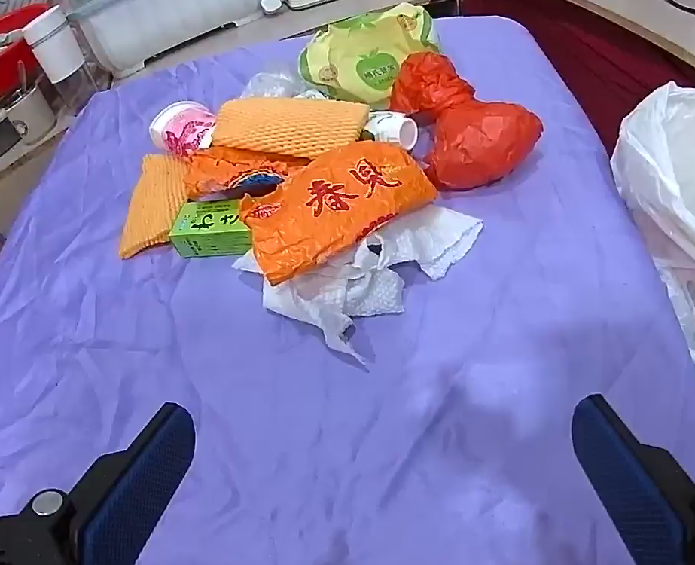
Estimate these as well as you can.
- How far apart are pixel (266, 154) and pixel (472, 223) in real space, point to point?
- 7.1 in
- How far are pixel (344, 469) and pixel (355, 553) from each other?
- 2.0 in
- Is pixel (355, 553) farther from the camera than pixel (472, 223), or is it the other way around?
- pixel (472, 223)
